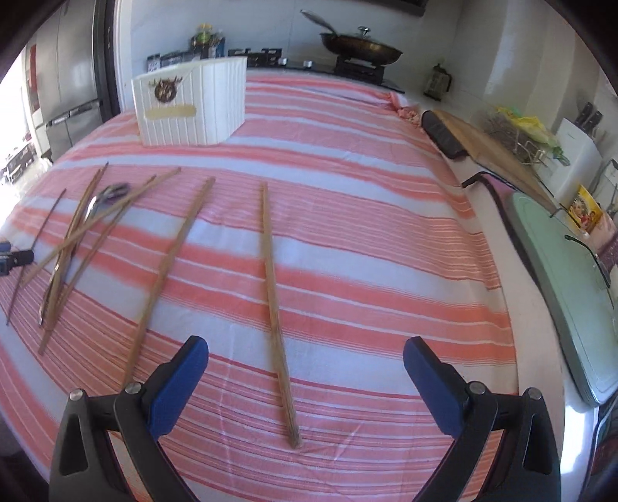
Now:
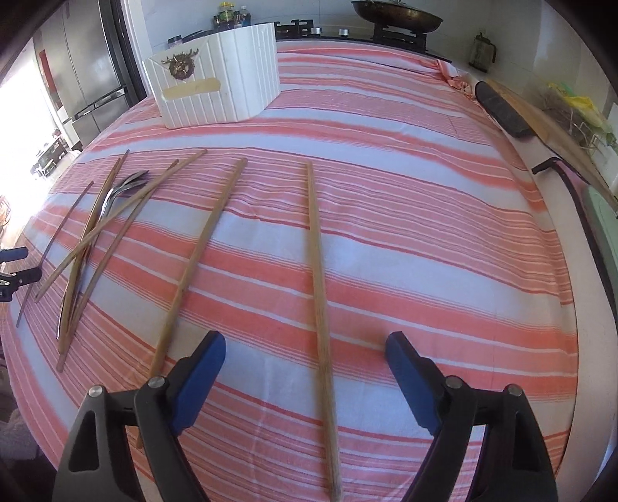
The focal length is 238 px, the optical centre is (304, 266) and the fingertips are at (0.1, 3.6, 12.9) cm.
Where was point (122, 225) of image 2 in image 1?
[106, 226]
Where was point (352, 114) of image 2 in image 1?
[304, 143]
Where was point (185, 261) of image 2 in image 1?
[164, 255]
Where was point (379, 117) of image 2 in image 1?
[327, 145]
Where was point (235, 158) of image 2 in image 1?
[205, 176]
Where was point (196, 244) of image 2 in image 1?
[173, 243]
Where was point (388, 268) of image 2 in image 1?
[324, 260]
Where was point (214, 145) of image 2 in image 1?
[186, 165]
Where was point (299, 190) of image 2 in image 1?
[256, 204]
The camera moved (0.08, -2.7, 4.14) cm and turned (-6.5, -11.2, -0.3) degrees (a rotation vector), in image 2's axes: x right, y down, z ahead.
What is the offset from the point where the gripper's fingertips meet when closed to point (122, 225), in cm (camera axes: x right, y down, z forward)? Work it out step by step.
Same point in image 1: (106, 226)
Lens distortion: too large to triangulate
Depth by eye ≈ 17.3 cm
Right of the camera ≈ -17.2 cm
Down from the camera ≈ -3.9 cm
Offset = (right, down, depth) − fingertips = (-17.2, -3.9, 17.3) − (0.1, 3.6, 12.9) = (-17.3, -7.5, 4.4) cm
Between the fingers? no
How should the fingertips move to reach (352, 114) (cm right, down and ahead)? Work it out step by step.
Same point in image 1: (304, 143)
Lens distortion: too large to triangulate
Depth by eye ≈ 24.2 cm
Right of the camera ≈ 5.7 cm
Down from the camera ≈ -18.6 cm
Offset = (right, down, depth) − fingertips = (5.7, -18.6, 24.2) − (0.1, 3.6, 12.9) = (5.6, -22.2, 11.3) cm
Between the fingers? no
